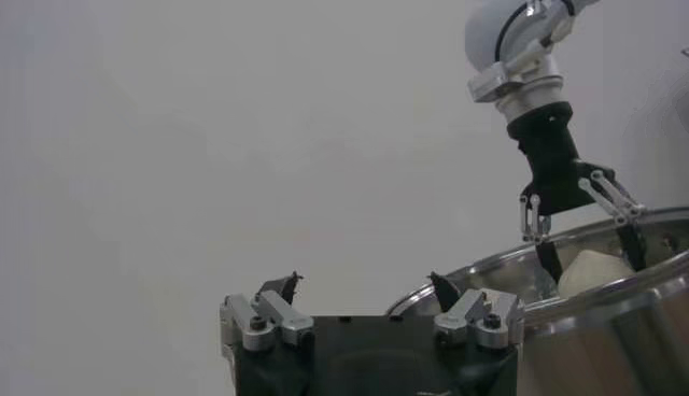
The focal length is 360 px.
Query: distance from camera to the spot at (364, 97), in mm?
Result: 711
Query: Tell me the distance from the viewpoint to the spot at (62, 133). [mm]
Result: 625
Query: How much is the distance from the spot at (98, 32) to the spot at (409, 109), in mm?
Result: 614
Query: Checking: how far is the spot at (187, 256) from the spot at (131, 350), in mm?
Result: 177
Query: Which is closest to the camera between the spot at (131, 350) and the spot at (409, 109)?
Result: spot at (131, 350)
